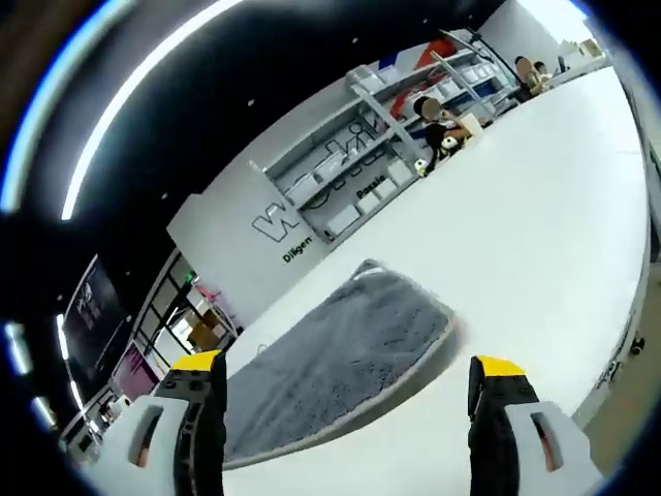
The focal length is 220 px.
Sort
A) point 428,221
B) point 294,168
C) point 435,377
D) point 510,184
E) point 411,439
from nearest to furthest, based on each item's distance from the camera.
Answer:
1. point 411,439
2. point 435,377
3. point 510,184
4. point 428,221
5. point 294,168

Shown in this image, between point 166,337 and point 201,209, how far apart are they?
3063mm

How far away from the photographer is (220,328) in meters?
2.80

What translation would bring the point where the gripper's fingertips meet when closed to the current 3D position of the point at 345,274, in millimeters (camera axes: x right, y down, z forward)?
(-8, -13, 441)

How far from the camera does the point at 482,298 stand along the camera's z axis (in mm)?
152

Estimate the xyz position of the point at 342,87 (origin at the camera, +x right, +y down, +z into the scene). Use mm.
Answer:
(-27, -2616, 2597)

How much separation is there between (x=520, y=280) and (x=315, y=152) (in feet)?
9.71

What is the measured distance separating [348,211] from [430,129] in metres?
1.33

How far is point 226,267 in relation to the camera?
8.816 feet

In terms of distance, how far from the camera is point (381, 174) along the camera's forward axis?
2.77 m

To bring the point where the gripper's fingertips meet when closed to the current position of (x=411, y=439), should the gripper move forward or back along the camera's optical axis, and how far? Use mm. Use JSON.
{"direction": "back", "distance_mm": 35}

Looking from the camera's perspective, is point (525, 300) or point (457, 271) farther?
point (457, 271)

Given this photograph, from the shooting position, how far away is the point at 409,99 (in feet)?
6.93

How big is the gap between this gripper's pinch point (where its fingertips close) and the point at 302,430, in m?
0.11

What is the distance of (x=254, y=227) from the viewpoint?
274.1 cm

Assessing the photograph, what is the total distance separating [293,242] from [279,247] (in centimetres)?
20.8

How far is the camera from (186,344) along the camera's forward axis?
334.7 cm

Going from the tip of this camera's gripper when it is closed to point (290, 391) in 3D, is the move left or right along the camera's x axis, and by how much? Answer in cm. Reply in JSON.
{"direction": "left", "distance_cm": 7.6}

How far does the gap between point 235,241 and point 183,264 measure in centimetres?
153.4

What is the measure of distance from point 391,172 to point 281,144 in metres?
1.56

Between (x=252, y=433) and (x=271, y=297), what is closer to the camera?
(x=252, y=433)

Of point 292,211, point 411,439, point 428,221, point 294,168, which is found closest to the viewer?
point 411,439

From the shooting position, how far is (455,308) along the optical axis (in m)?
0.17

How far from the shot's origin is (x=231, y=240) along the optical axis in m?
2.69

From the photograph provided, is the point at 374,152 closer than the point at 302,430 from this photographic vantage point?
No

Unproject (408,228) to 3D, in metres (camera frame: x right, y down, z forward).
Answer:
(0.149, -0.068, 0.489)

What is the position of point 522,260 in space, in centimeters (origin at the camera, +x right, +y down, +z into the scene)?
(15.2, 0.2, 14.1)
